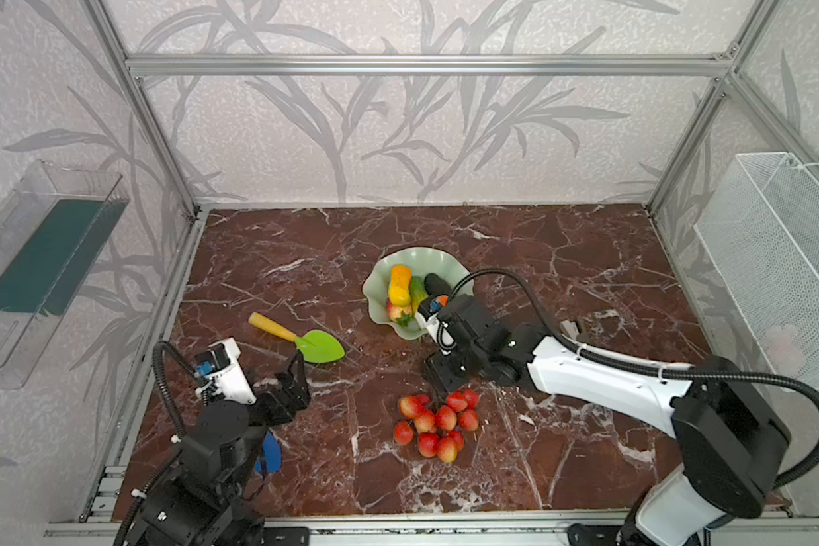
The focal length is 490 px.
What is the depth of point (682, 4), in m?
0.90
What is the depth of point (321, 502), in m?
0.81
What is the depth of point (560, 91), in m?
1.04
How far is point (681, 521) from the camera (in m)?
0.58
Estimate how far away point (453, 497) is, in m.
0.81
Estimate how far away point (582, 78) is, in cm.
101.7
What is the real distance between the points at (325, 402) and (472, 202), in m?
0.63
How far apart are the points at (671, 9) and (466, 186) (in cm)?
55.4
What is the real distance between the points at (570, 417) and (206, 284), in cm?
80.8
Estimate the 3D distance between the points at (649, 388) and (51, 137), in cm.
93.7
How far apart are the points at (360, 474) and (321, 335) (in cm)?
28.2
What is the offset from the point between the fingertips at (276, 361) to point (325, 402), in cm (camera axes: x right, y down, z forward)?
5.0, 11.4, 16.1
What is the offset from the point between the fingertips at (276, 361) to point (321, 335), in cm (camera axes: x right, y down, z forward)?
3.0, 0.5, 24.5
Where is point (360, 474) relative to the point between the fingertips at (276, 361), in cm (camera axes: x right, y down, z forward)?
12.4, 21.3, 8.0
